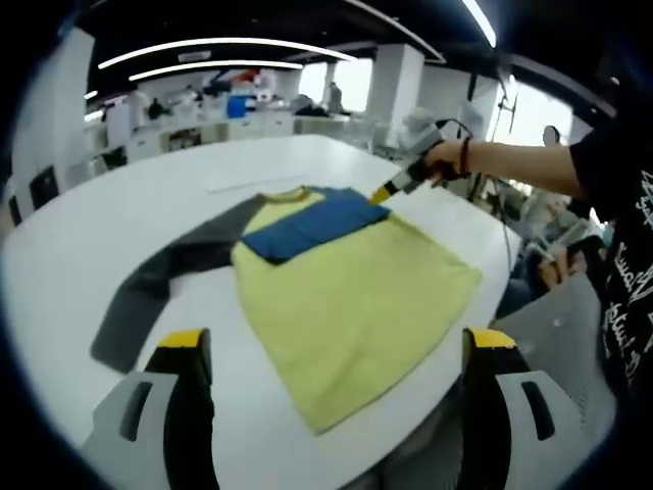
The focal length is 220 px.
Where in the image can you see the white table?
(82, 245)

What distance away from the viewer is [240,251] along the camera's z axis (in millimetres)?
318

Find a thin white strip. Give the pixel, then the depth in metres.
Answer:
(245, 185), 0.506 metres

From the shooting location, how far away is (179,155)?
692 millimetres

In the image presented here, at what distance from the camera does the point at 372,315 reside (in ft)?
0.82

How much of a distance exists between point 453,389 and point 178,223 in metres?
0.51

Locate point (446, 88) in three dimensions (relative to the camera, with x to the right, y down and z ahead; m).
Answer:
(2.272, -3.119, 3.154)

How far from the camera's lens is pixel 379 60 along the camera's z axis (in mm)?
3103

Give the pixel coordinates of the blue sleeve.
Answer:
[311,224]

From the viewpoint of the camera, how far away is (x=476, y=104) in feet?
9.38

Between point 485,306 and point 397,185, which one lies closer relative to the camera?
point 485,306

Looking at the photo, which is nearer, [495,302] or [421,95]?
[495,302]

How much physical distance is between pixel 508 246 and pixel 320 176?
0.57 metres

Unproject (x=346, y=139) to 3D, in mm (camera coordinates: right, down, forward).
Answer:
(148, -1308, 2561)

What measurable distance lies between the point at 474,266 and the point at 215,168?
29.17 inches

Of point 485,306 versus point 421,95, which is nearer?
point 485,306

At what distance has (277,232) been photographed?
36.5 cm

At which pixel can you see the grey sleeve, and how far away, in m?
(152, 286), 0.224 m

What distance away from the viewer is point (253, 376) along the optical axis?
0.17 metres

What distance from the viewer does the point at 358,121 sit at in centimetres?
239.6

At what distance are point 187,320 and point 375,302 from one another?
24.0 cm
